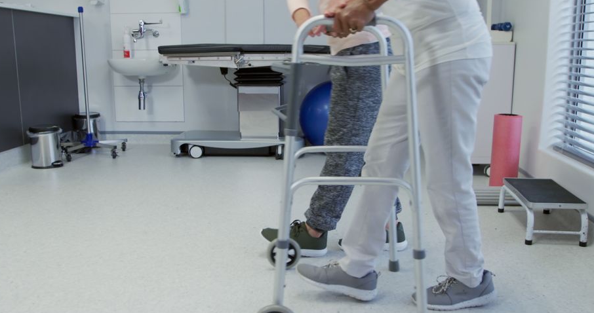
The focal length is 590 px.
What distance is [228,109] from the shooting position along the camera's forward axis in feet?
16.0

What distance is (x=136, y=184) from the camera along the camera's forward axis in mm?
3465

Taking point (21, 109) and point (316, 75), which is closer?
point (21, 109)

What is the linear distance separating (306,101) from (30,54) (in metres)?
1.94

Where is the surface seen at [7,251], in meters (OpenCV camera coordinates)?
(-1.12, 0.37, 2.30)

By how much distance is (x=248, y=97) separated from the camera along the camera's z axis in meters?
4.28

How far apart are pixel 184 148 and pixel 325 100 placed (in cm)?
115

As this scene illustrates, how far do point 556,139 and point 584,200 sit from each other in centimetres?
55

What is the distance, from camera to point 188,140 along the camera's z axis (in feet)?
14.1

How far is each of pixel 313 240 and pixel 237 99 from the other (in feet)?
9.20

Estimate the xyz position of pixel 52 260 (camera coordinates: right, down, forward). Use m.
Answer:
(-0.90, 0.39, 2.19)

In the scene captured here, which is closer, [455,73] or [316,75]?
[455,73]

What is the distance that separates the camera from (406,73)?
1.39 m

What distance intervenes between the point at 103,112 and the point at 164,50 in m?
1.22

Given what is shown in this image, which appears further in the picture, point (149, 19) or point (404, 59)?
point (149, 19)

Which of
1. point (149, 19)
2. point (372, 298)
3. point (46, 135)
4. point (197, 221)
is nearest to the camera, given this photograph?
point (372, 298)

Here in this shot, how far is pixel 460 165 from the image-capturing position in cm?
157

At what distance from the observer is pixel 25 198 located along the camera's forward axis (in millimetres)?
3118

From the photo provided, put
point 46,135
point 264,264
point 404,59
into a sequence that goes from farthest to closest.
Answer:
1. point 46,135
2. point 264,264
3. point 404,59

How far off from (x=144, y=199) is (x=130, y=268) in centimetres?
102

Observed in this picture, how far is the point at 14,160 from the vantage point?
3.97 meters

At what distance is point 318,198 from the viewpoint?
2.11 metres

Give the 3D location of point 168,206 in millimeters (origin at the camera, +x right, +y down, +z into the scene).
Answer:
(-642, 250, 2948)
